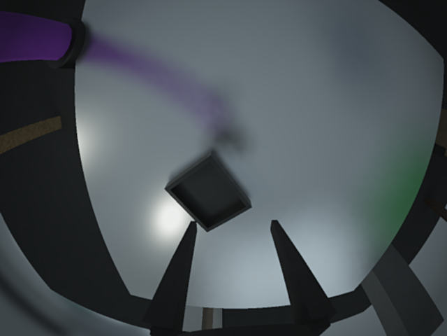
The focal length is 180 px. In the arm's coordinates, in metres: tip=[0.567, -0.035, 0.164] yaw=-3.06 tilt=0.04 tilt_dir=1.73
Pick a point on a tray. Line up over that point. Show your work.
Tray: at (208, 193)
Where the gripper would land: (230, 183)
Error right in the picture ≈ -0.032 m
Error up in the picture ≈ -0.025 m
Picture right, in the arm's axes = (cos(yaw), sin(yaw)) = (cos(-3.06), sin(-3.06)) = (-0.997, -0.082)
Picture up, in the arm's axes = (-sin(yaw), cos(yaw)) = (0.082, -0.997)
Move = error right × picture right + error up × picture up = -0.032 × (-0.997, -0.082) + (-0.025) × (0.082, -0.997) = (0.030, 0.028) m
Goal = tip + move = (0.567, -0.035) + (0.030, 0.028) = (0.597, -0.007) m
Length of the move = √(0.030² + 0.028²) = 0.041 m
Lined up to begin with (within 0.02 m)? 0.041 ≥ 0.02, so no
